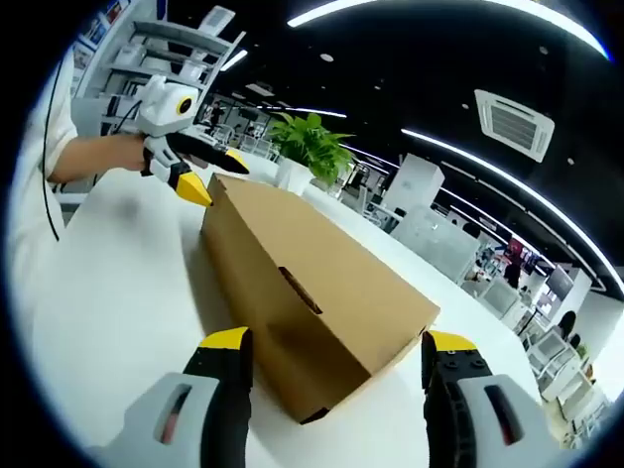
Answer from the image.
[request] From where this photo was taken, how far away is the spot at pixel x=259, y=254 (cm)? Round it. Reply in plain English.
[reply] From the lens, the spot at pixel x=259, y=254 is about 15 cm away.
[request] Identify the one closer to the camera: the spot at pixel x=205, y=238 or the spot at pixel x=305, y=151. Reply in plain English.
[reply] Looking at the spot at pixel x=205, y=238 and the spot at pixel x=305, y=151, what sits nearer the lens is the spot at pixel x=205, y=238.
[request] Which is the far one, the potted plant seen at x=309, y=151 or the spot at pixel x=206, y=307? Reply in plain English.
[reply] Of the potted plant seen at x=309, y=151 and the spot at pixel x=206, y=307, the one farther from the camera is the potted plant seen at x=309, y=151.
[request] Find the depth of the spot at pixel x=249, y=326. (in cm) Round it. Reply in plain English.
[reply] From the viewpoint of this photo, the spot at pixel x=249, y=326 is 16 cm away.
